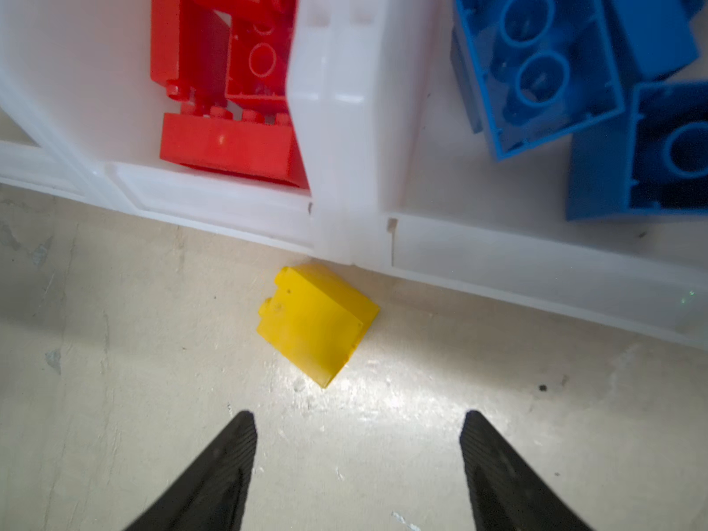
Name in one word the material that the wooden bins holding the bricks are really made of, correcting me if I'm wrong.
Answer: Plastic
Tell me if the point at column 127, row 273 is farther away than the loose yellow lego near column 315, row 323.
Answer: Yes
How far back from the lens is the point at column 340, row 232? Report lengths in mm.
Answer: 100
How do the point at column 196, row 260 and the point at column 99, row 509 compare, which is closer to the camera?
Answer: point at column 196, row 260
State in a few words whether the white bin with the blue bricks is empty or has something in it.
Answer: Has bricks in it
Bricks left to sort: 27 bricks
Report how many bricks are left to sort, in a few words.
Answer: 27 bricks
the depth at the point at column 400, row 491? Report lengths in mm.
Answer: 151
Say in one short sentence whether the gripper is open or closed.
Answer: The gripper is open.
